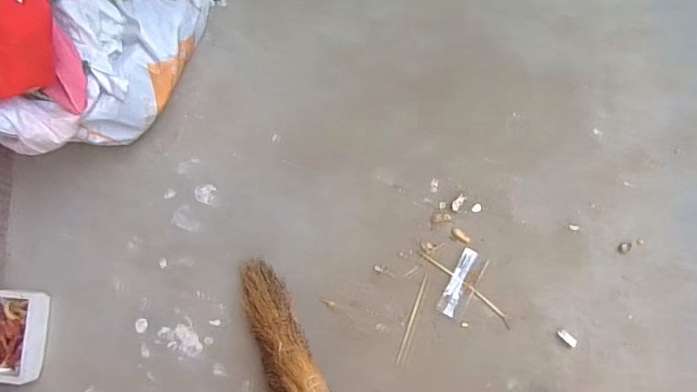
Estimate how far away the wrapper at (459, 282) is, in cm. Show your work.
Edges: (470, 249), (443, 315)
True size ~ 13.5 cm
Size in pixels = sqrt((470 - 443)**2 + (315 - 249)**2) = 71 px
Focal length ~ 500 px
Depth = focal length * true size / size in pixels = 500 * 13.5 / 71 = 95.1 cm
